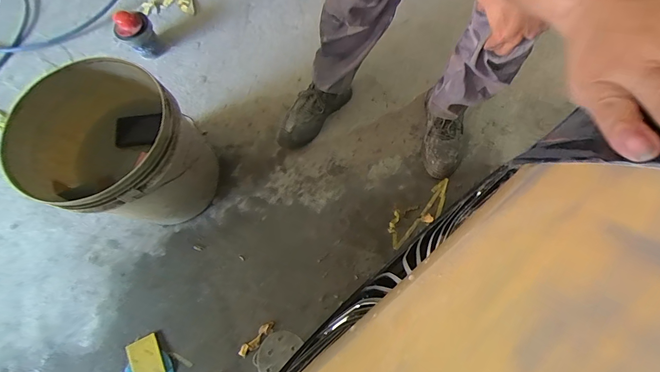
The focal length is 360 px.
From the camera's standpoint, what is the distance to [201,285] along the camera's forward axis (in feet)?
3.011

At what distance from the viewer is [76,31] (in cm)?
109.2

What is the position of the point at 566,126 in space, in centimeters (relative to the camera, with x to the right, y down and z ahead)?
(15.2, -3.8, 22.7)

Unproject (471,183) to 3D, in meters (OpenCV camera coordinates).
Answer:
(0.383, -0.008, 0.964)

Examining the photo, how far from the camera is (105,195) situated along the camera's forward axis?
64.0cm

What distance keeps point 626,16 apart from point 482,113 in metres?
0.860

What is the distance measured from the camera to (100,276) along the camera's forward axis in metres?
0.928

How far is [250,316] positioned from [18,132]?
0.600m

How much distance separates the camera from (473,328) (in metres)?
0.142

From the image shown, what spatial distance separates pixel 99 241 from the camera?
3.115 feet

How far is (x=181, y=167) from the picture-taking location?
0.747 m

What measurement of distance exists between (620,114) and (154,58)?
1.197 m

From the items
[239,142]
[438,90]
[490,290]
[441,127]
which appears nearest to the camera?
[490,290]

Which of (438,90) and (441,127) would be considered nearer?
(438,90)

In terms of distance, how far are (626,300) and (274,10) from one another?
1.211m

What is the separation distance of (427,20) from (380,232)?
68.6 centimetres

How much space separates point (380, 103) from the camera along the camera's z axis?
102.9cm

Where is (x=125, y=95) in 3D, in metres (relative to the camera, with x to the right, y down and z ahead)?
(-0.429, -0.191, 0.764)

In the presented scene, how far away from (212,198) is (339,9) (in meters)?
0.570

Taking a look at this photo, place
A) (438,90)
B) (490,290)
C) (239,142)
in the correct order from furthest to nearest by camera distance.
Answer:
(239,142)
(438,90)
(490,290)

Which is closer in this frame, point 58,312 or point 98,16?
point 58,312

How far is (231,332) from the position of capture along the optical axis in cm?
89.2

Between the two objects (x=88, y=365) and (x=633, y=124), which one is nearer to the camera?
(x=633, y=124)
